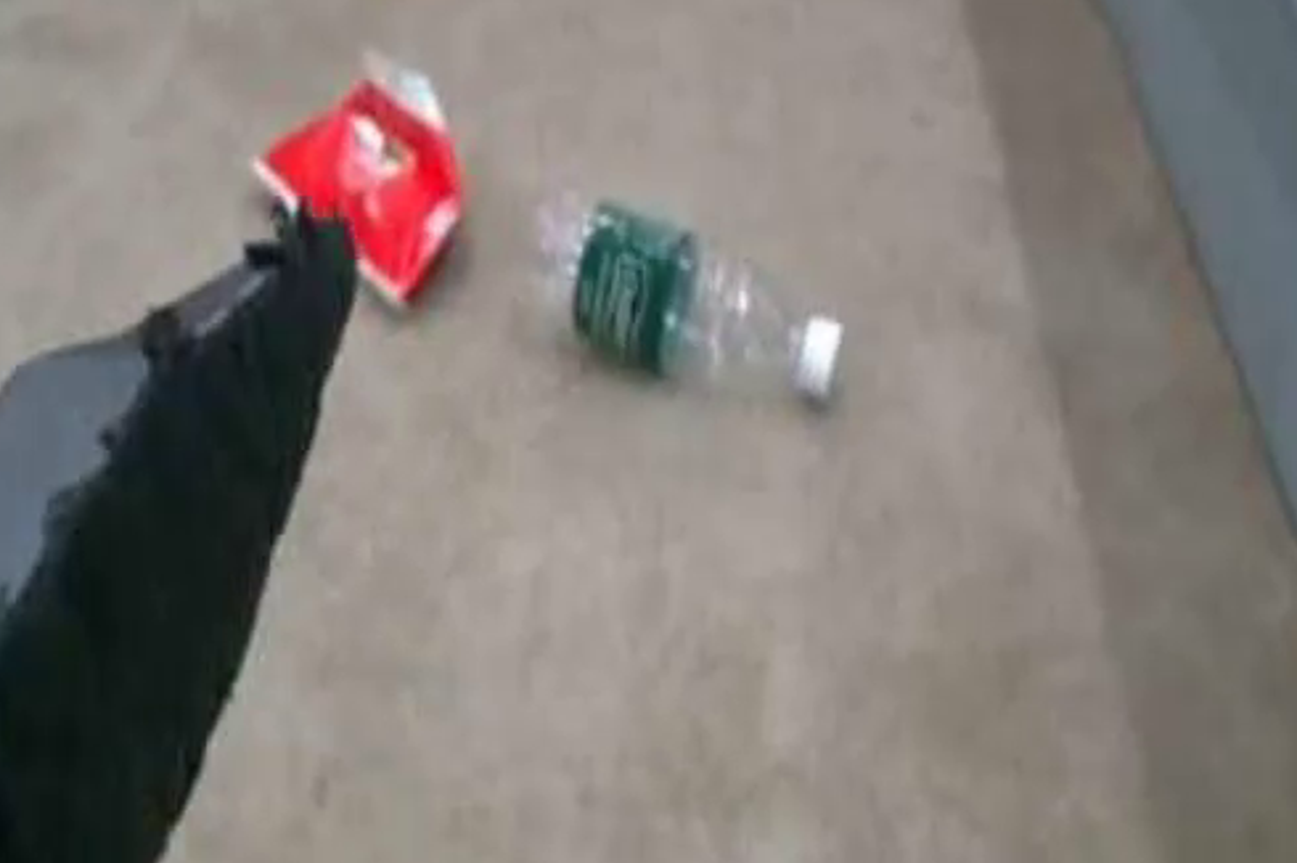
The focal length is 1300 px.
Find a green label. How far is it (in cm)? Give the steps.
Location: (633, 276)
Edge pixels: (578, 272), (687, 306)
Size in the image = √((687 − 578)² + (306 − 272)²) = 114 px
True size ≈ 6.1 cm
Distance from the camera = focal length × true size / size in the image = 1300 × 6.1 / 114 = 69.6 cm
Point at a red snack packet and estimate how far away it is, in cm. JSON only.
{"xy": [369, 162], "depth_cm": 78.9}
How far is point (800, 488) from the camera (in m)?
0.670
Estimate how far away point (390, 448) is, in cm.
67.2
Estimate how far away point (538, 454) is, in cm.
67.7
